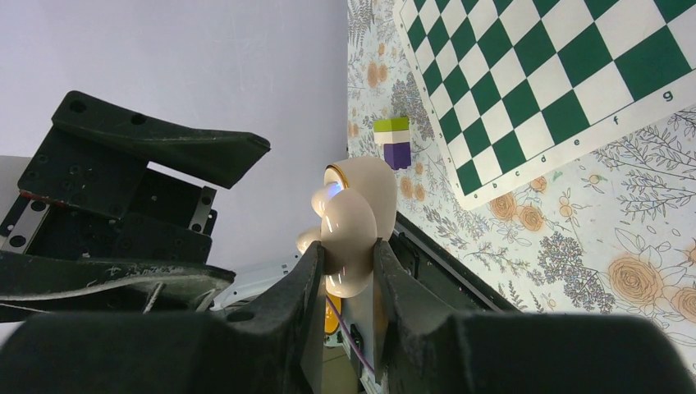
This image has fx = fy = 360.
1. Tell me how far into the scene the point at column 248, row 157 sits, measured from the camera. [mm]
188 millimeters.
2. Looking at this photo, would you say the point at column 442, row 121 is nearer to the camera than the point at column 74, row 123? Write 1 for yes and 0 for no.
0
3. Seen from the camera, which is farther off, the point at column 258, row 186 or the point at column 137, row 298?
The point at column 258, row 186.
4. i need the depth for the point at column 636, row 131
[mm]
270 millimeters.
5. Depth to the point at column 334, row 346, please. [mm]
1177 millimeters.
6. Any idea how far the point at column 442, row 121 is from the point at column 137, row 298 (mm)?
413 millimeters.
